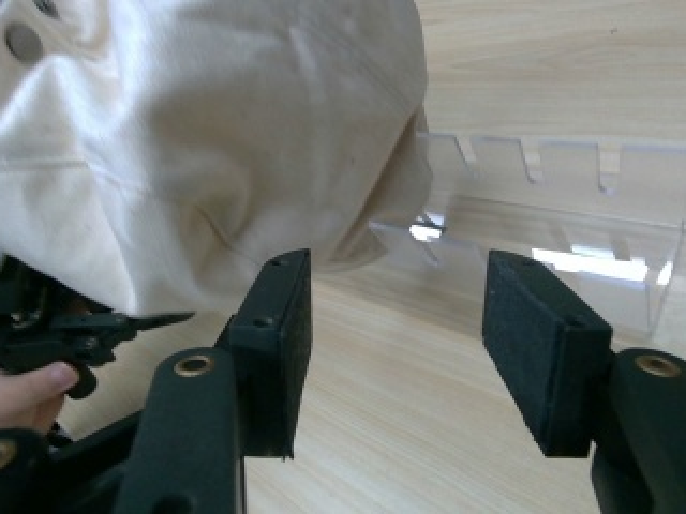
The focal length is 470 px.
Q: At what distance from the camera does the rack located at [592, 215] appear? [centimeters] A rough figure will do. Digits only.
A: 27
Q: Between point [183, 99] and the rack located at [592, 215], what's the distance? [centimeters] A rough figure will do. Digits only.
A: 23
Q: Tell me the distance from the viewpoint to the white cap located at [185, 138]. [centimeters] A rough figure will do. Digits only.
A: 17
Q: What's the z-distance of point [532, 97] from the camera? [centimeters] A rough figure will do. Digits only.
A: 33
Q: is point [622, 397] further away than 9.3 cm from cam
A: no
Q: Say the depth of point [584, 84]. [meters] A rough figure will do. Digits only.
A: 0.31
